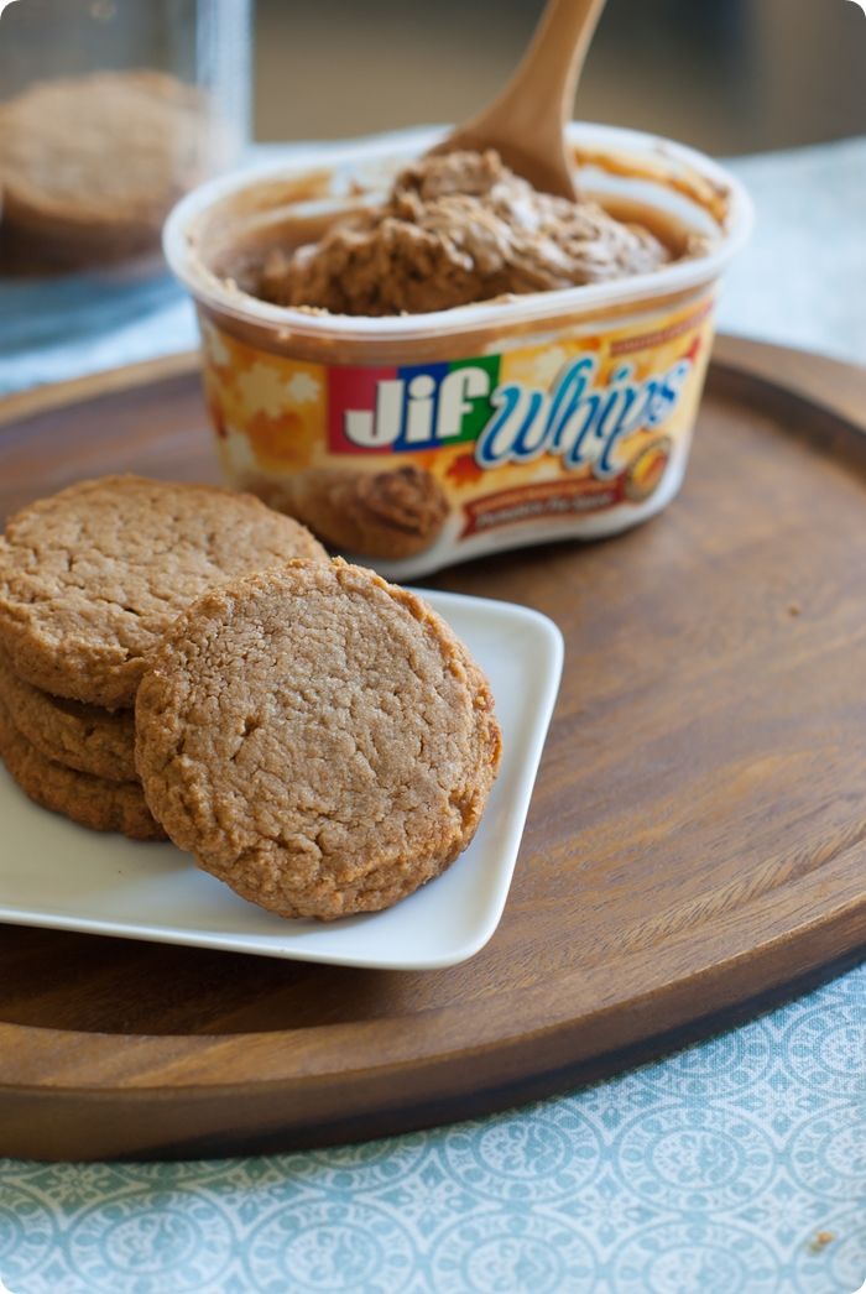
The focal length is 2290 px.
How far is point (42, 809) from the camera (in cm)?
47.9
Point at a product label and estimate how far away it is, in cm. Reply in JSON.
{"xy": [463, 432], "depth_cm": 55.4}
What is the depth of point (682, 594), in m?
0.574
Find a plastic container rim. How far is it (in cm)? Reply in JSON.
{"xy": [458, 313], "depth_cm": 53.2}
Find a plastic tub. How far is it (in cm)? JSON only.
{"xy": [459, 371], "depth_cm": 54.2}
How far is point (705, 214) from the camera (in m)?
0.593
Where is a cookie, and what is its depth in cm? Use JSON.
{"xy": [317, 739], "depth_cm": 45.6}
